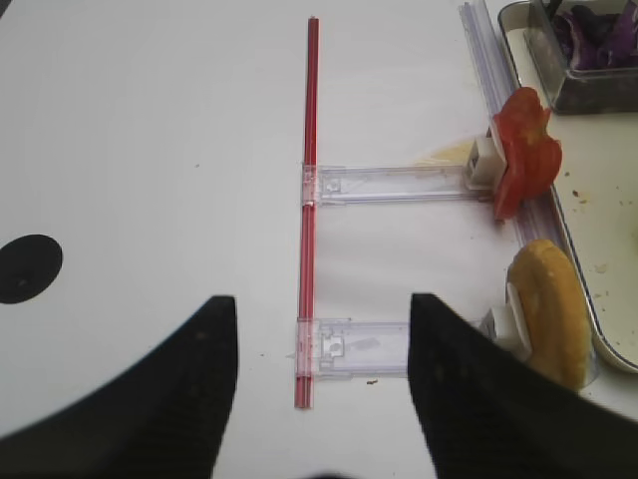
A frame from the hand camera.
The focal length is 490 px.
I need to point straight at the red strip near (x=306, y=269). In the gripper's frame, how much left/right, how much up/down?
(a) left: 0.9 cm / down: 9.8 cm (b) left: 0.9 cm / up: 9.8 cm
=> (a)
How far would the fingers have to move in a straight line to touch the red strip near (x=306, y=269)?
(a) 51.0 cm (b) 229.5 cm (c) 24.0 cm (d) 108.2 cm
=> (c)
